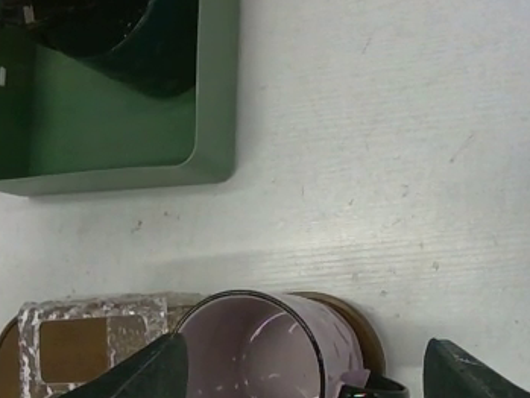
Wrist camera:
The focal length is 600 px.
The side offset from the fingertips to the green square box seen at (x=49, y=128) works out to 8.5 inches left.
Measured from the fingertips, the pink mug seen at (x=278, y=371) is 9.2 inches away.
Ignoring sideways offset, the green square box is ahead of the fingertips along the approach axis by 12.9 inches.
The dark mug seen at (x=137, y=34) lies roughly 11.9 inches from the fingertips.
